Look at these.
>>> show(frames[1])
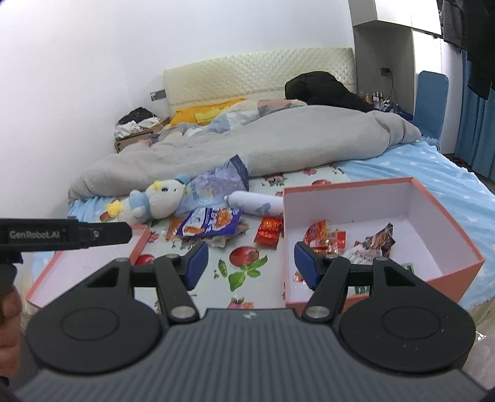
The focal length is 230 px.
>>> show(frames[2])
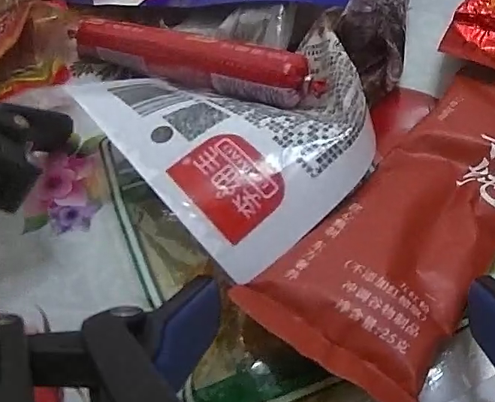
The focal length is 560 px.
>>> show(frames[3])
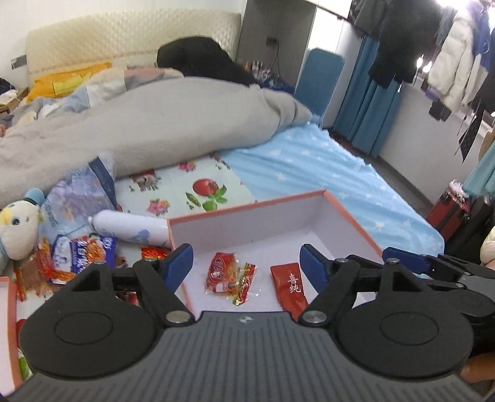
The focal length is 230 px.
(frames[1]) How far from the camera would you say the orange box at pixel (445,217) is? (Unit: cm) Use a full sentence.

Relative to the camera, the orange box at pixel (445,217) sits at a depth of 33.2 cm.

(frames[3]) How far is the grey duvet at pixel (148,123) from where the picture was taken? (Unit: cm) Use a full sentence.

The camera is separated from the grey duvet at pixel (148,123) by 65.6 cm.

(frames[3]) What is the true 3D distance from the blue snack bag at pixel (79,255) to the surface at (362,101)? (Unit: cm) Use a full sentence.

The surface at (362,101) lies at a distance from the blue snack bag at pixel (79,255) of about 255.4 cm.

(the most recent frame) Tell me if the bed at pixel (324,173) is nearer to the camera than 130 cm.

yes

